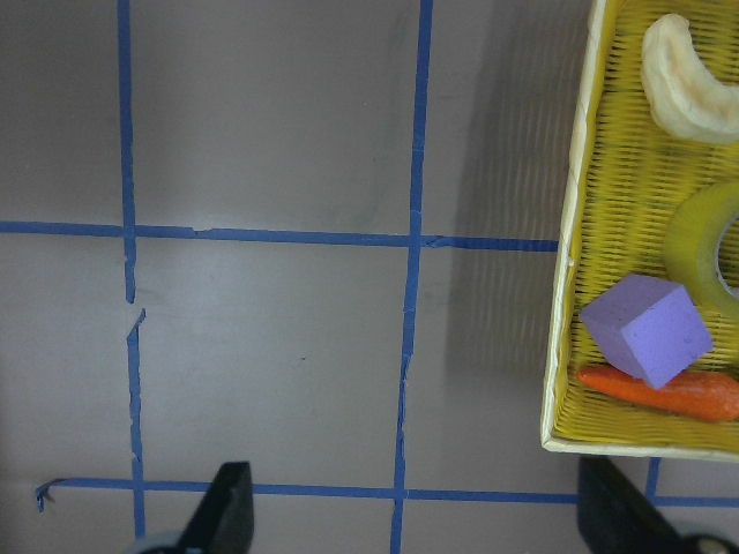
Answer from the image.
The sideways and vertical offset from the gripper's axis to the tape at pixel x=699, y=225 is 24.1 cm to the right and 6.9 cm up.
The approach-axis offset between the TCP and the tape at pixel x=699, y=225 is 26.6 cm.
